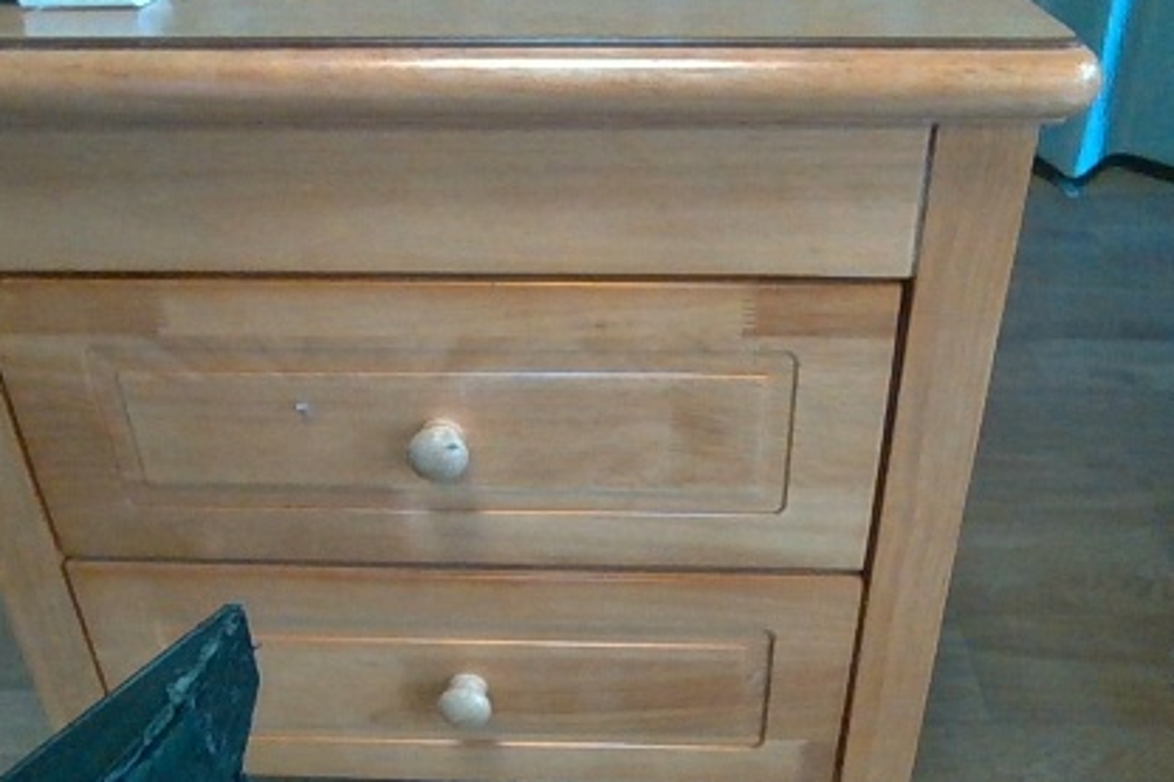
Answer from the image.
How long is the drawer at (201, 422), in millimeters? Looks like 367 mm.
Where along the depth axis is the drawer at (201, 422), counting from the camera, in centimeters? About 47.6 cm from the camera.
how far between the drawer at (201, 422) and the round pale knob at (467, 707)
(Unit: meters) Somewhere around 0.186 m.
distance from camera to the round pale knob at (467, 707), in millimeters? About 539 mm from the camera.
